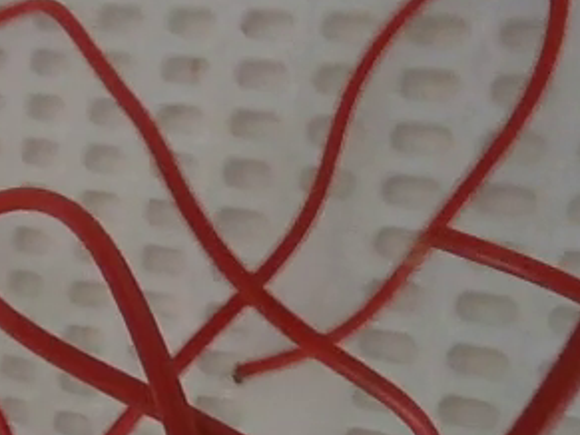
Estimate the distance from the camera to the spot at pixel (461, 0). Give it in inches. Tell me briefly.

Estimated at 5.7 inches.

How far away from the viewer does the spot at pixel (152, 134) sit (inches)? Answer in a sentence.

That's 6.3 inches.

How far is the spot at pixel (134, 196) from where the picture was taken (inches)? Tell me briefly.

6.3 inches or so.

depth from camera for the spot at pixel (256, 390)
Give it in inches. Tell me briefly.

About 5.9 inches from the camera.

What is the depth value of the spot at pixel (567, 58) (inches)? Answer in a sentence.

I'd say 5.5 inches.

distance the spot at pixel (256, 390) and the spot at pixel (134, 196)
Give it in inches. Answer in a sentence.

I'd say 1.8 inches.

